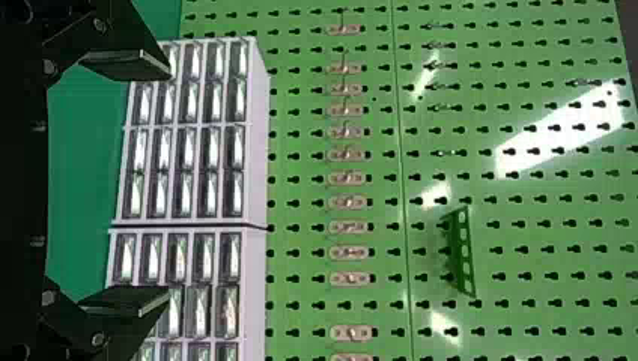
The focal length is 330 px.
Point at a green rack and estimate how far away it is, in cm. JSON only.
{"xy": [462, 251], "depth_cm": 59.6}
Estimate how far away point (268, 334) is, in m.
0.64
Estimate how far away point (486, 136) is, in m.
0.68
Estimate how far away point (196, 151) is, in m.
0.54
